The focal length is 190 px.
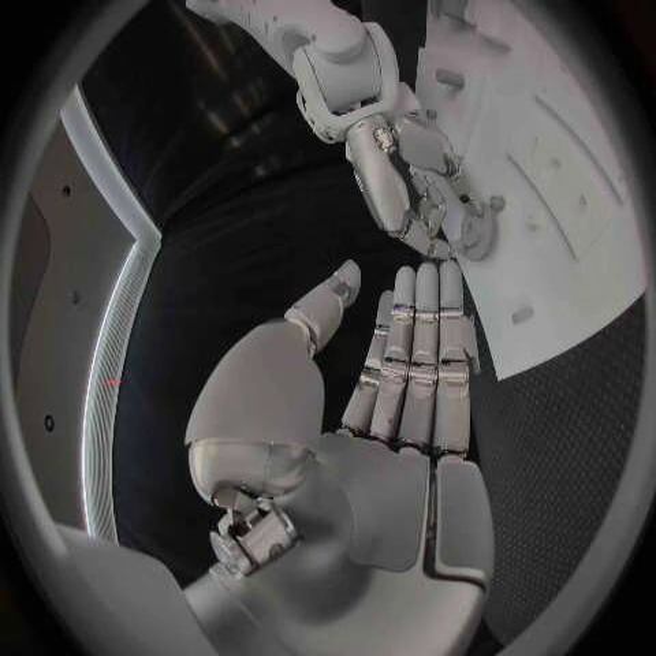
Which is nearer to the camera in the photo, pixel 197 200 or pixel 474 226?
pixel 474 226

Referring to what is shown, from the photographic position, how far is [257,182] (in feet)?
4.37

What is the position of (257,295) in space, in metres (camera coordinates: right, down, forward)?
(-0.370, -0.131, 0.898)

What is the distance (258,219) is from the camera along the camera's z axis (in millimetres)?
1198

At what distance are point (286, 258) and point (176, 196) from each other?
123.0 centimetres

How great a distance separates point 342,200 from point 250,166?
2.636 ft

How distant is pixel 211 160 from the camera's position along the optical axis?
1053 millimetres

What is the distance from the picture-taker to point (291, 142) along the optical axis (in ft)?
3.86

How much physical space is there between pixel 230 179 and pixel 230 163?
0.12m

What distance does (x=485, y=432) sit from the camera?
241mm

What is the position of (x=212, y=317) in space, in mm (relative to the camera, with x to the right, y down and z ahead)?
(-626, -45, 874)

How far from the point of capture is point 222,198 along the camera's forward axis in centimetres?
131.5

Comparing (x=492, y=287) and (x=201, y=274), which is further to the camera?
(x=201, y=274)

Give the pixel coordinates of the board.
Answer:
(574, 205)

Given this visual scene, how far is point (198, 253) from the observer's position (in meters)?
1.15

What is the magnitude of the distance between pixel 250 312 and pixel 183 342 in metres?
0.42

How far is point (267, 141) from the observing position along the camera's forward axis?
3.641ft
